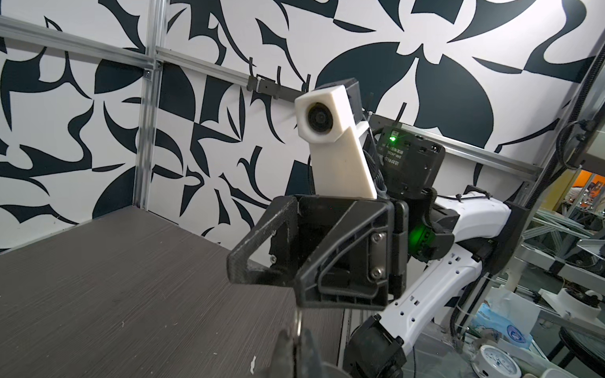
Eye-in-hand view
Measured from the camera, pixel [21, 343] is 389 mm away.
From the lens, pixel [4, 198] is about 528 mm away.
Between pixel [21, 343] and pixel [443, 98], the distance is 902 mm.
